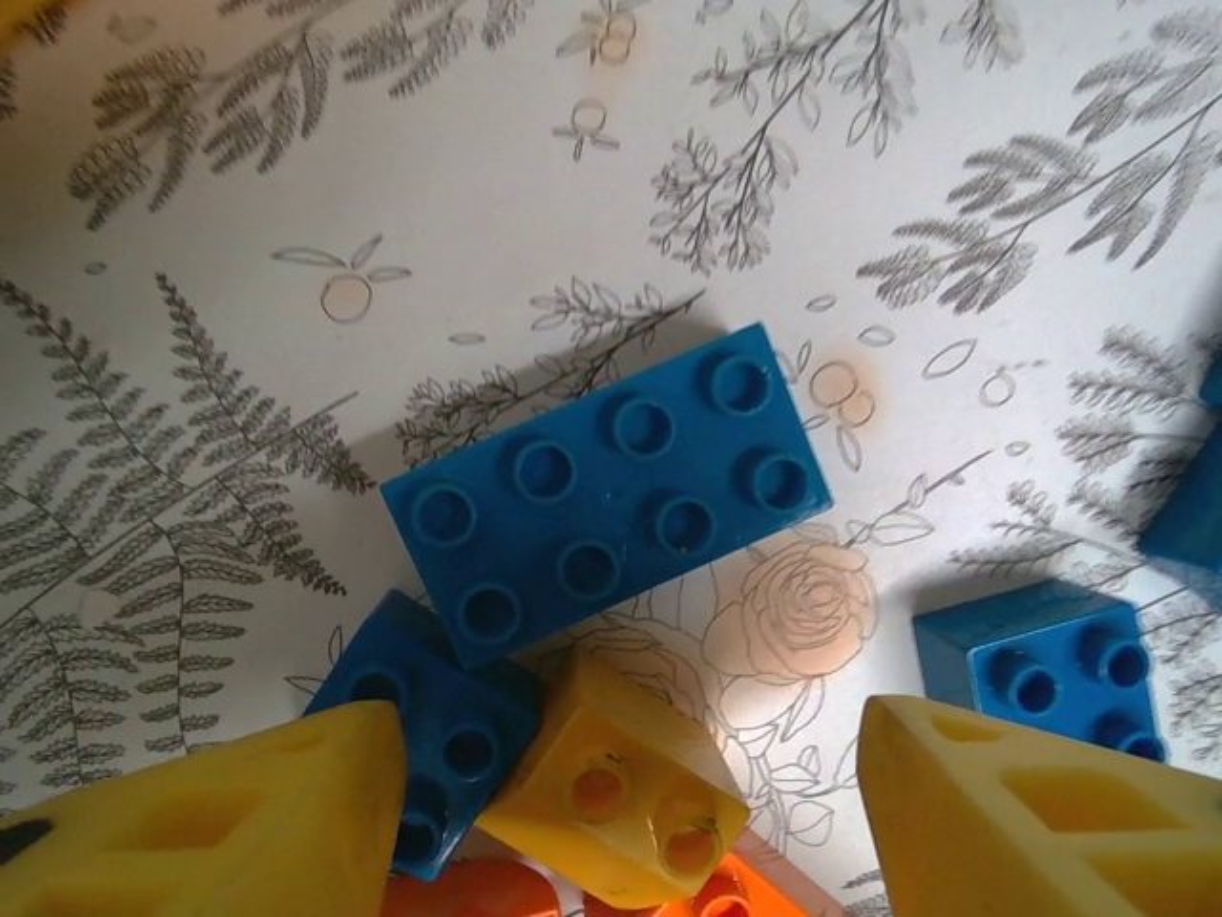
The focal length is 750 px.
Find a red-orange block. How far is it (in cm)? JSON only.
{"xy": [728, 887], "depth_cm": 11.8}
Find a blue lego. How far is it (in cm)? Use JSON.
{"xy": [1045, 654], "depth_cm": 12.4}
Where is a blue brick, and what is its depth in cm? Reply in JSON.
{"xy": [676, 467], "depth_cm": 11.4}
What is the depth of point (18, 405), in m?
0.123
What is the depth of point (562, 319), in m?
0.131
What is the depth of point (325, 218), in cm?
12.6
